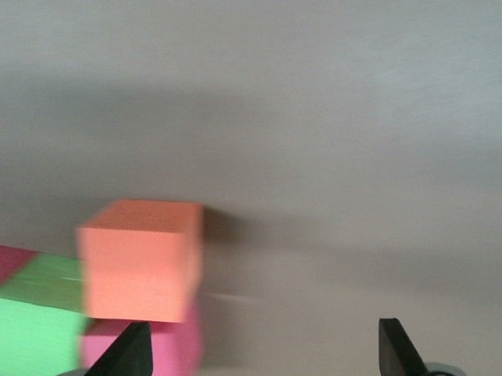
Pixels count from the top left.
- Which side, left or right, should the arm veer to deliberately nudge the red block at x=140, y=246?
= left
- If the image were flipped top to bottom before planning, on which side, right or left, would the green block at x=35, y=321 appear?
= left
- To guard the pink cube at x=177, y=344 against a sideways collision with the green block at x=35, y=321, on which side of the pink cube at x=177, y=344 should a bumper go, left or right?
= left
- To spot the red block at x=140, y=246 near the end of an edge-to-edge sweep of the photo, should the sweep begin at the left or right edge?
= right
